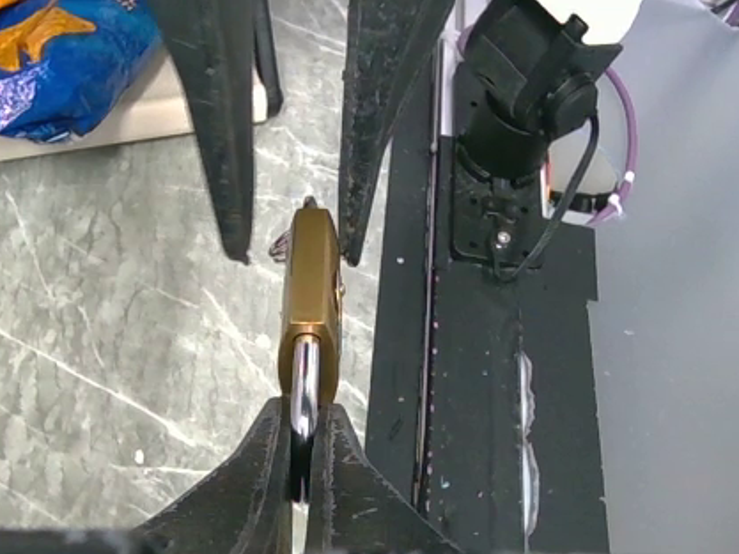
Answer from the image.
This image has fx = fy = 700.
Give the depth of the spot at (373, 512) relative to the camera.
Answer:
8.4 centimetres
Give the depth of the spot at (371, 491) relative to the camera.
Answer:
9.2 centimetres
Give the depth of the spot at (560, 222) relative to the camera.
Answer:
54.6 centimetres
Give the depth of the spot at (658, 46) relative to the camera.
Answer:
68.3 centimetres
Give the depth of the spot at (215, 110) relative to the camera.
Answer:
14.4 centimetres
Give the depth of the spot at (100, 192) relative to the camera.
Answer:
48.6 centimetres
